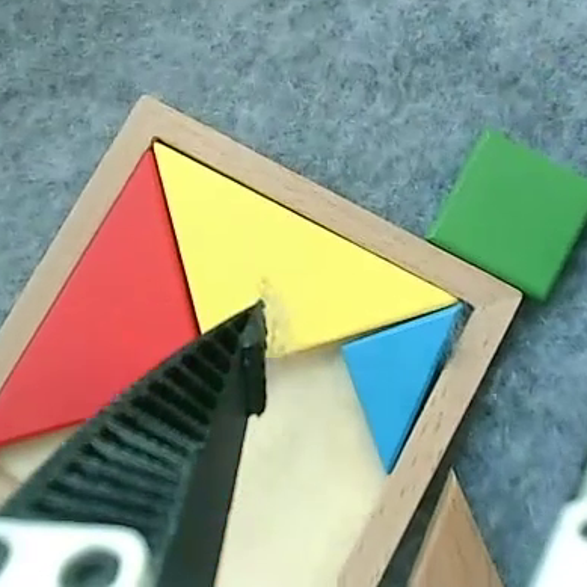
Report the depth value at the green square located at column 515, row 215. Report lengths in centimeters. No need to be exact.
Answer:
18
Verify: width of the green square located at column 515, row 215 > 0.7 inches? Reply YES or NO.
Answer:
YES
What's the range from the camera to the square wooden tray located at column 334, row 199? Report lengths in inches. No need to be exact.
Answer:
8
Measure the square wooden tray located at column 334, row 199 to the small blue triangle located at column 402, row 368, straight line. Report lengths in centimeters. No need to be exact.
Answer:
5
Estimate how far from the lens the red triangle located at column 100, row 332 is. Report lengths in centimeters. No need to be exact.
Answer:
19
